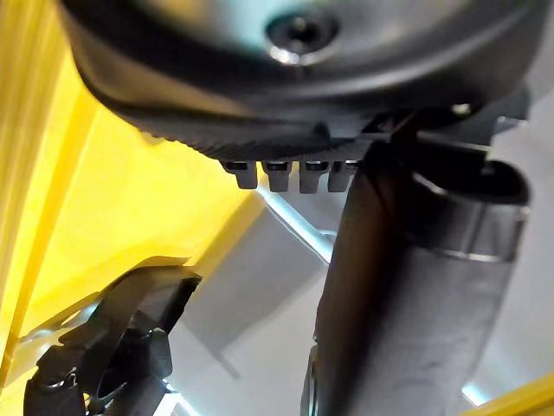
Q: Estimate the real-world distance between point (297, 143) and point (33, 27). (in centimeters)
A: 14.6 centimeters
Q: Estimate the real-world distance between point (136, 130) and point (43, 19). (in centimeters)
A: 7.4 centimeters
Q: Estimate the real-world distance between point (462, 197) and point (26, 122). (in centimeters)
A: 19.7 centimeters
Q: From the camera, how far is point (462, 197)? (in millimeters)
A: 40 millimeters
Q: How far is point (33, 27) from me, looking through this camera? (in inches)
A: 4.4 inches
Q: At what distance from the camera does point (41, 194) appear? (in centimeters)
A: 16.0 centimeters
